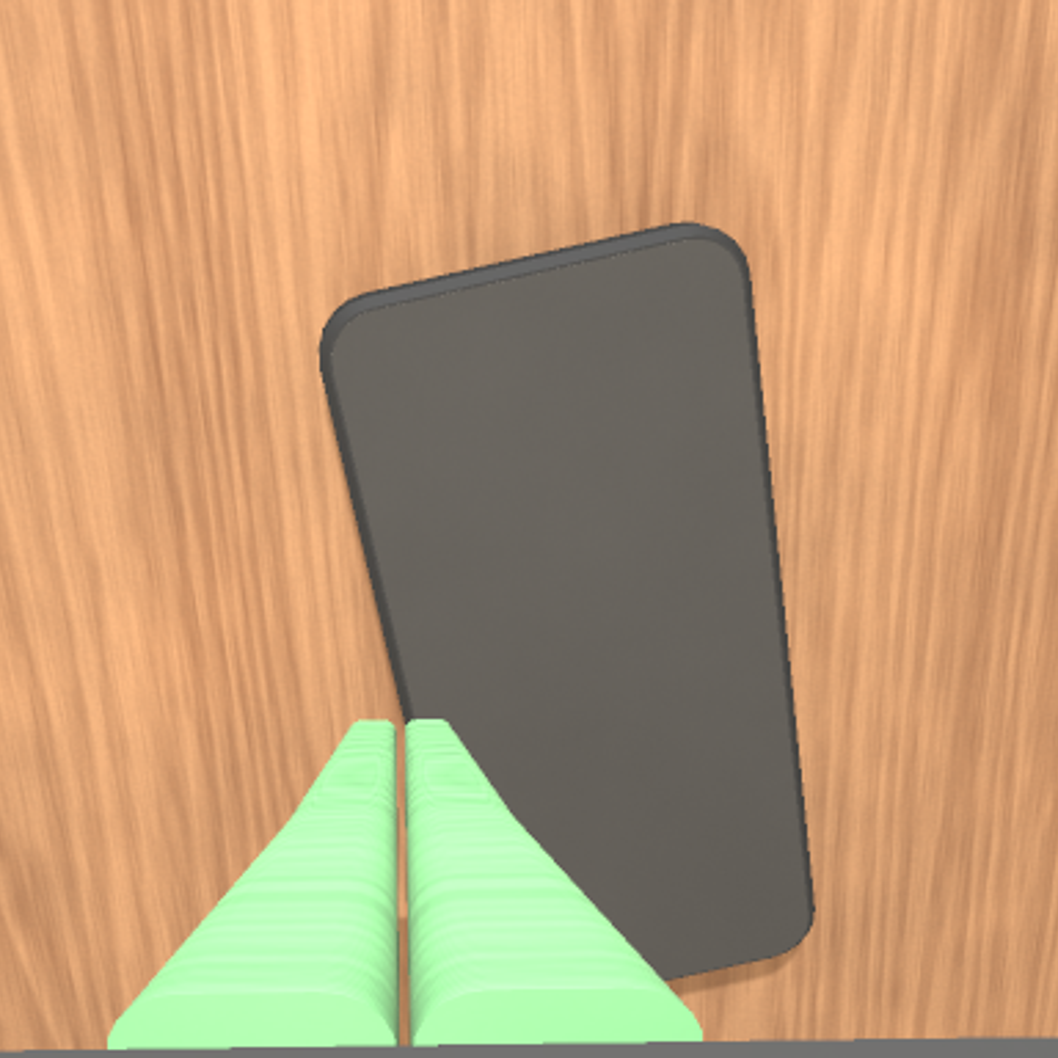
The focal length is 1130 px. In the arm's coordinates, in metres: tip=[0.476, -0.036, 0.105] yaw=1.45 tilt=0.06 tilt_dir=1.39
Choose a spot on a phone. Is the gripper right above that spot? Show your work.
Phone: pixel (593, 571)
Where the gripper would land: (381, 632)
Offset right in the picture: about 0.035 m
Offset up in the picture: about 0.013 m
Picture right, in the arm's axes = (cos(yaw), sin(yaw)) = (cos(1.45), sin(1.45)) = (0.121, 0.993)
Picture up, in the arm's axes = (-sin(yaw), cos(yaw)) = (-0.993, 0.121)
Move = offset right * picture right + offset up * picture up = 0.035 * (0.121, 0.993) + 0.013 * (-0.993, 0.121) = (-0.009, 0.036) m
Goal = tip + move = (0.476, -0.036) + (-0.009, 0.036) = (0.467, 0.000) m
Length of the move = sqrt((-0.009)^2 + 0.036^2) = 0.037 m
Lined up (within 0.02 m)? 0.037 >= 0.02, so no
